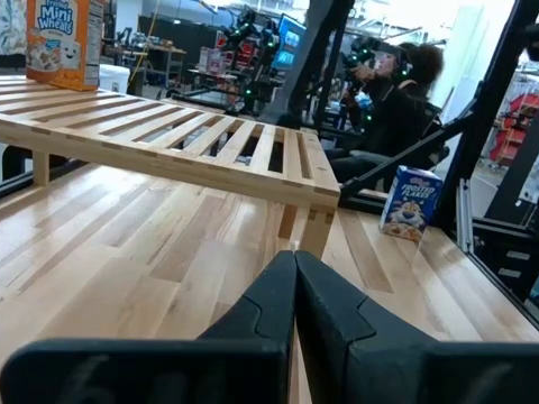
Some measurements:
(1) Which side of the image centre is crowded by the orange cereal box located at (63, 20), right or left? Return JSON.
Solution: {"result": "left"}
(2) Would shoving the blue cereal box located at (414, 191) leftward bring it closer to the middle of the picture? Return JSON.
Solution: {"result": "yes"}
